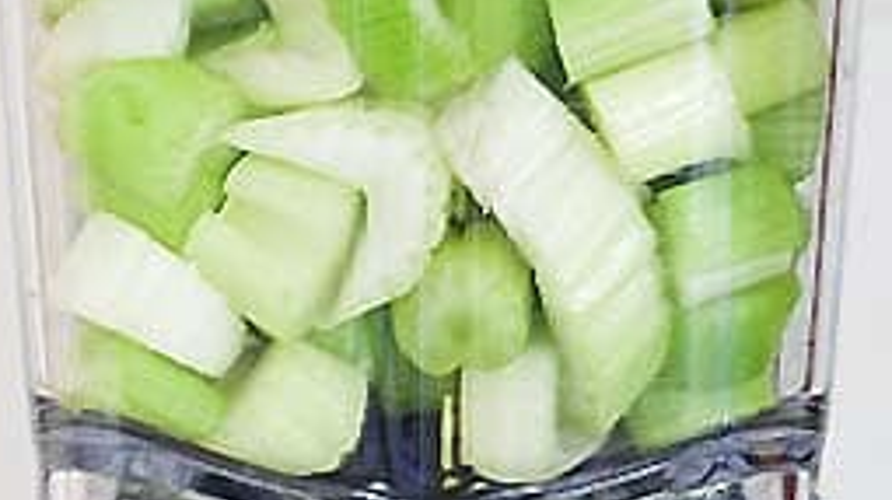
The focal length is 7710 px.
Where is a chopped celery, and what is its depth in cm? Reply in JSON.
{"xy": [564, 232], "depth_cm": 112.9}
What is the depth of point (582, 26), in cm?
112.5
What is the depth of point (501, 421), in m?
1.139
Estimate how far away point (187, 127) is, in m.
1.131
